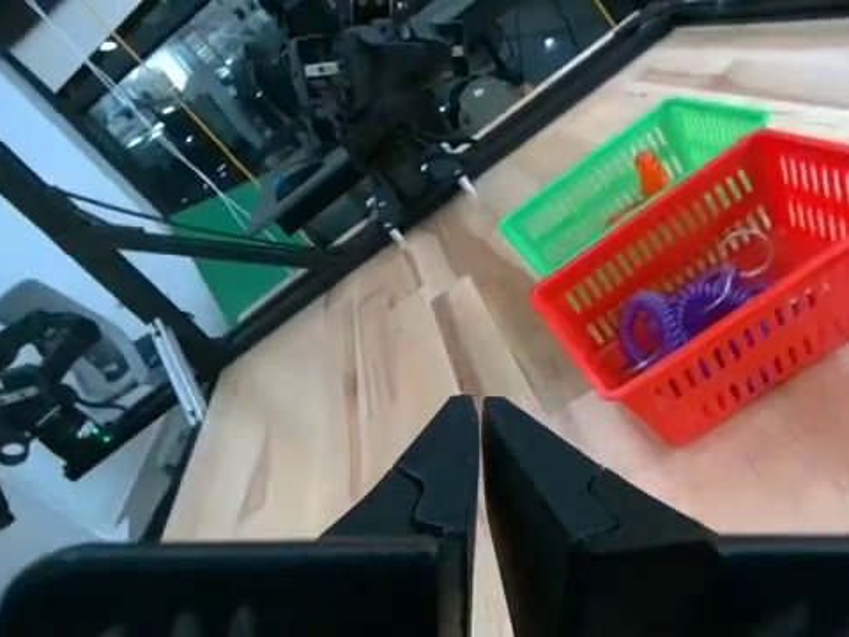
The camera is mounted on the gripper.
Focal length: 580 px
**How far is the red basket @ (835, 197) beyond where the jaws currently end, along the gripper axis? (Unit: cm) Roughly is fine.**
Around 18 centimeters

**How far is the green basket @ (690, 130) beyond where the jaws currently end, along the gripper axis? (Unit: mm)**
Around 316 millimeters

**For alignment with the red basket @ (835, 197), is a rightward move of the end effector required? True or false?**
True

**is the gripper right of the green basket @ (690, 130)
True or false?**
False

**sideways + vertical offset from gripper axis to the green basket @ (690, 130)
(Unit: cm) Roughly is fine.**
Right 17 centimeters, then up 4 centimeters

